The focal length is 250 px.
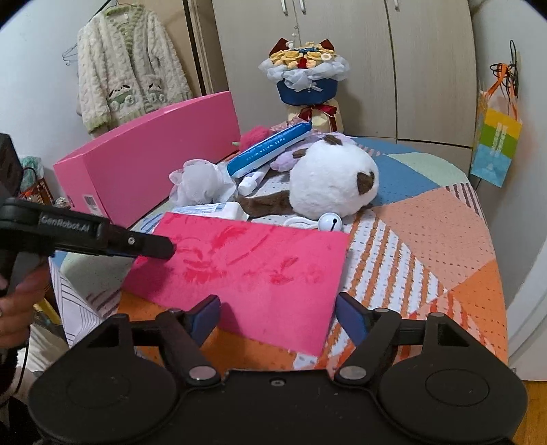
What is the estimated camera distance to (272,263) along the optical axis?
0.157 metres

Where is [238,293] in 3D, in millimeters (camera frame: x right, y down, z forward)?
(-23, 32, 151)

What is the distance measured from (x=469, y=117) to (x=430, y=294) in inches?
39.66

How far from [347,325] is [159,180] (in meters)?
0.298

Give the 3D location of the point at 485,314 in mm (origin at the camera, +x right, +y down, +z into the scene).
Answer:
(145, 51, 126)

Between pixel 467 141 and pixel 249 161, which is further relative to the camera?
pixel 467 141

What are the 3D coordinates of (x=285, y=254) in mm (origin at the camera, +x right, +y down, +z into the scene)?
(6, 8, 158)

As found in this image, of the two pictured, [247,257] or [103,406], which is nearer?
[103,406]

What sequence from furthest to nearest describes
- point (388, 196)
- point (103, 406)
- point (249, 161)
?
point (249, 161), point (388, 196), point (103, 406)

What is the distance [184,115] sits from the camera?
31.8 cm

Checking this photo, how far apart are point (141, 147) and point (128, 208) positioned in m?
0.079

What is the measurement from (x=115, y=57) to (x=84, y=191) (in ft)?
3.243

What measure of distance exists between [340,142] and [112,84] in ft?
3.671

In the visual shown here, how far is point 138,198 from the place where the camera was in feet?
0.939

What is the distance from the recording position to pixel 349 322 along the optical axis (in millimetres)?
115

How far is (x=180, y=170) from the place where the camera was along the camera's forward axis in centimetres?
25.7

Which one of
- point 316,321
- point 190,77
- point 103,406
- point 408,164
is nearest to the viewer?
point 103,406

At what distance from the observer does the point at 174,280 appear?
17.3cm

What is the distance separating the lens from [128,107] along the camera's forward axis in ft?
2.840

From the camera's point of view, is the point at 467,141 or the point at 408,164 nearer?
the point at 408,164

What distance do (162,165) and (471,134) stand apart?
1.091 meters

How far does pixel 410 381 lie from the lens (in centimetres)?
4.8

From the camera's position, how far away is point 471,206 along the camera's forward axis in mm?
228
